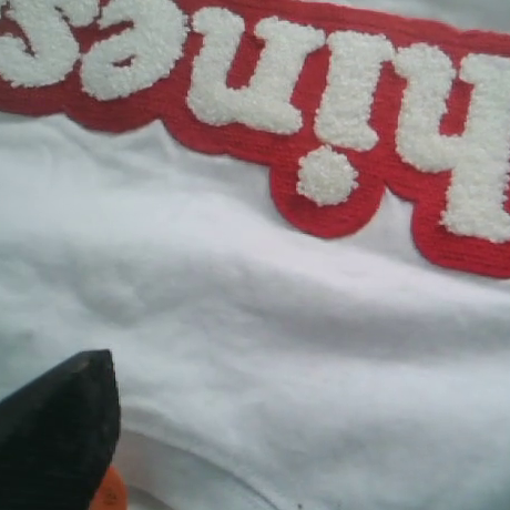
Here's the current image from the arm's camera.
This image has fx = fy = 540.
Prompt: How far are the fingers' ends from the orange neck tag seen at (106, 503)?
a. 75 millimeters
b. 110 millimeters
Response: a.

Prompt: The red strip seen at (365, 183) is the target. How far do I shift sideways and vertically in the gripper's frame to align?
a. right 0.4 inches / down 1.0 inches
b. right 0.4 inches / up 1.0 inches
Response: b.

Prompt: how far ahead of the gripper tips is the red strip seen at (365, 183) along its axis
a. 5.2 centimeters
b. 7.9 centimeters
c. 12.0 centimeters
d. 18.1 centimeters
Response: b.

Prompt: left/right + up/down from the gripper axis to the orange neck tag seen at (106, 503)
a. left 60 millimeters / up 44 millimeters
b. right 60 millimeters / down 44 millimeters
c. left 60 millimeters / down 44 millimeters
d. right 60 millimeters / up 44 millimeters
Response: c.

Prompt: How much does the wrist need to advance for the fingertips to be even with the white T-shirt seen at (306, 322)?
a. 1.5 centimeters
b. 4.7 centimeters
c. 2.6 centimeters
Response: b.

